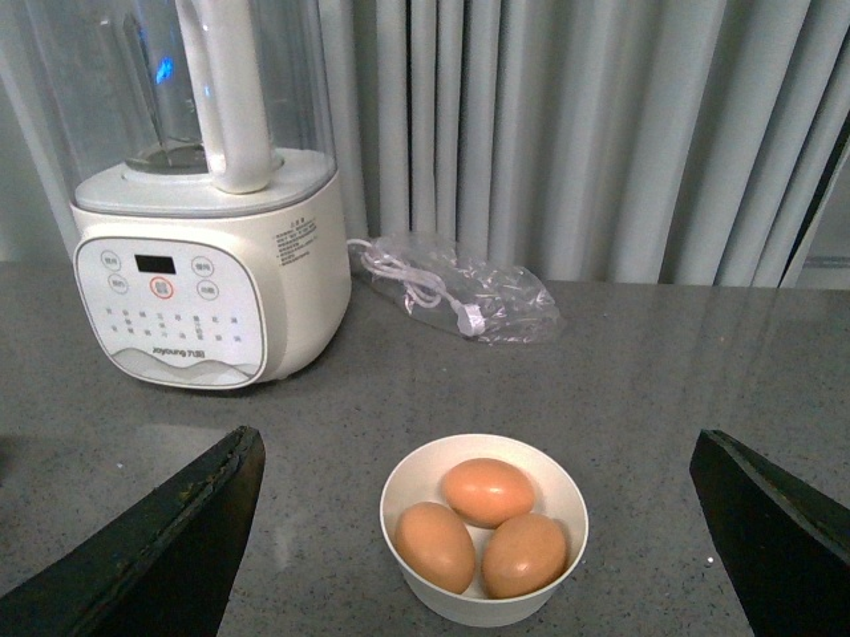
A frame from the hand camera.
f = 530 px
Input: what's the in-plane offset to the egg near column 523, row 560 from the tool tip's line
a) left by 0.043m / up by 0.177m b) right by 0.043m / up by 0.177m c) right by 0.043m / down by 0.177m d) left by 0.043m / down by 0.177m
Output: c
Input: Distance of the egg near column 523, row 560 from the lens?
a) 0.278m b) 0.128m
Output: a
Input: Forward distance along the gripper's axis, fingertips to the white bowl near column 415, row 481?
a) 0.234m b) 0.165m
Output: b
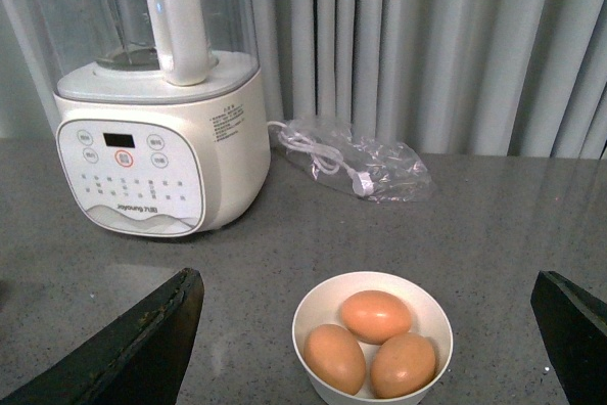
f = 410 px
Input: what's the in-plane offset to the white bowl near column 317, row 310 from the tool tip's line
a) left by 0.017m / down by 0.181m b) left by 0.017m / up by 0.181m
Output: a
Input: Distance of the white bowl near column 317, row 310 from the lens?
a) 0.333m b) 0.234m c) 0.164m
Output: a
Input: Forward distance along the gripper's axis, fingertips to the egg near column 375, row 315?
a) 0.731m b) 0.335m c) 1.596m d) 0.153m
Output: d
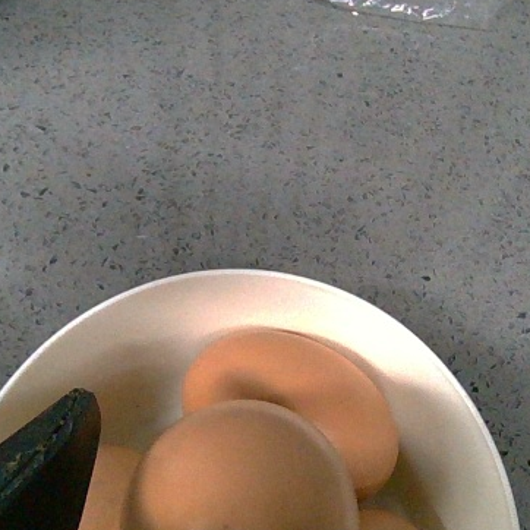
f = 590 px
Input: what's the in-plane offset to the egg near column 240, row 516 from the tool tip's line
Output: Left by 0.013m / down by 0.004m.
Input: Distance of the white bowl near column 126, row 350 from the lens?
a) 0.244m b) 0.141m c) 0.048m d) 0.082m
Output: b
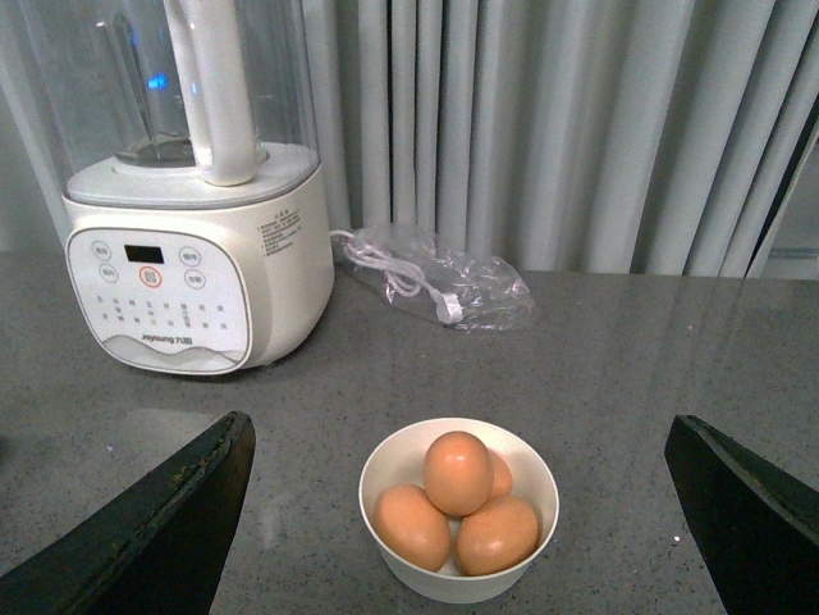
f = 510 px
Input: what's the in-plane offset to the white bowl near column 397, row 460 from the tool tip's line
a) left by 0.017m / up by 0.185m b) left by 0.017m / down by 0.185m
Output: b
Input: Distance of the egg near column 458, row 474 from the lens?
a) 0.039m b) 0.280m c) 0.146m d) 0.076m
Output: b
